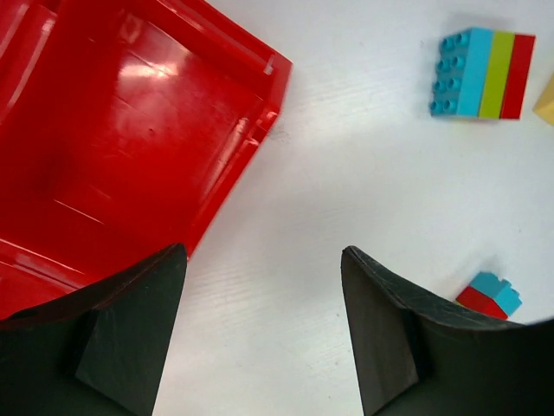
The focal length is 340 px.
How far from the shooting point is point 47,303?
8.3 cm

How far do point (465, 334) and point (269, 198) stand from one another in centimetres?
22.9

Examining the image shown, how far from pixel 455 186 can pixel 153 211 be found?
0.868 ft

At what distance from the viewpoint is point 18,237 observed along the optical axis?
176mm

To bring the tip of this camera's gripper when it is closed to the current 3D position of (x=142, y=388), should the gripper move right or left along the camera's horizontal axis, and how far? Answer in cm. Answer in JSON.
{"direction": "left", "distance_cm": 3.5}

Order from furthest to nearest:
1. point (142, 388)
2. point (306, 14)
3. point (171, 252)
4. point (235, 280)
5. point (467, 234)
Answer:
point (467, 234) > point (235, 280) > point (306, 14) > point (171, 252) > point (142, 388)

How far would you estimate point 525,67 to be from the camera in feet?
0.854

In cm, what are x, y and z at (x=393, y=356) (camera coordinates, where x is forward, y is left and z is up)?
(8.3, -2.9, -3.5)

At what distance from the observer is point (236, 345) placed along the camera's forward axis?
302 millimetres

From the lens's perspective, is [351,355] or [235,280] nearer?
[235,280]

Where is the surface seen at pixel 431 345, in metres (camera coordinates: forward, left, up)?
(0.063, -0.030, -0.025)

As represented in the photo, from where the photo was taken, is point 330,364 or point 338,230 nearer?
point 338,230

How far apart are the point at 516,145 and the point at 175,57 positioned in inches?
12.13

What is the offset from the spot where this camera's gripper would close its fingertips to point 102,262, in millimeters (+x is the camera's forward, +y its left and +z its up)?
(49, 95, -12)

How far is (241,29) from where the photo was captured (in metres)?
0.210

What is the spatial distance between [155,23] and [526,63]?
27.8 cm

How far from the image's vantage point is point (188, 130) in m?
0.248

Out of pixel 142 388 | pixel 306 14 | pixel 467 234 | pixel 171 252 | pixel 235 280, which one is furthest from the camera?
pixel 467 234

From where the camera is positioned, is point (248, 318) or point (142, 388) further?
point (248, 318)

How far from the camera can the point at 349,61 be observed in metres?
0.263

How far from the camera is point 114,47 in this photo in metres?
0.222

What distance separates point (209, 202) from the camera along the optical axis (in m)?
0.190

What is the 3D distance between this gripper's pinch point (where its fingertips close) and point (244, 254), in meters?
0.136

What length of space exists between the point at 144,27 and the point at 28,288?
17.7cm

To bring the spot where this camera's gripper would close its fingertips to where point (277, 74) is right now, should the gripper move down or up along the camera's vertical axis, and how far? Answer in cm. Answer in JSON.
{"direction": "up", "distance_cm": 10.1}

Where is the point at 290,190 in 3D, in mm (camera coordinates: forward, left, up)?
(278, -14, 19)

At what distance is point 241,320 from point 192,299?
0.156ft
